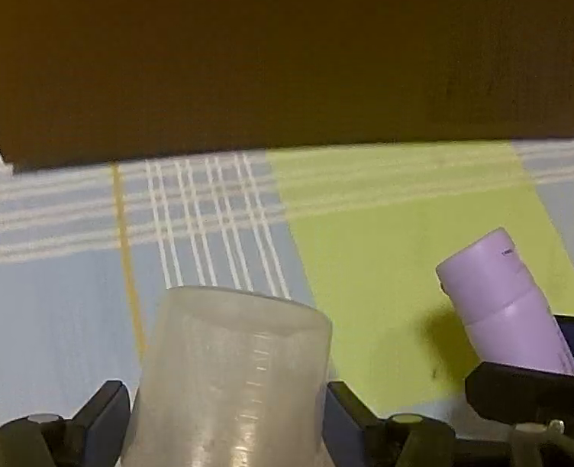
<question>hey which is further back, the spot at (185, 160) or the spot at (265, 370)</question>
<answer>spot at (185, 160)</answer>
<question>Is it the case that the spot at (490, 163) lies farther from the camera than the spot at (488, 53)? Reply YES or NO.</question>
<answer>YES</answer>
<question>the depth at the spot at (545, 264)? I need it in metres. Just the number.</question>
<answer>0.278</answer>
<question>How far away does the spot at (187, 426) sit from the point where this was shot? I need it in metres. Just the number.</question>
<answer>0.132</answer>
<question>From the viewpoint of this shot, is the spot at (259, 440) under 0.065m away? Reply YES or NO.</question>
<answer>NO</answer>
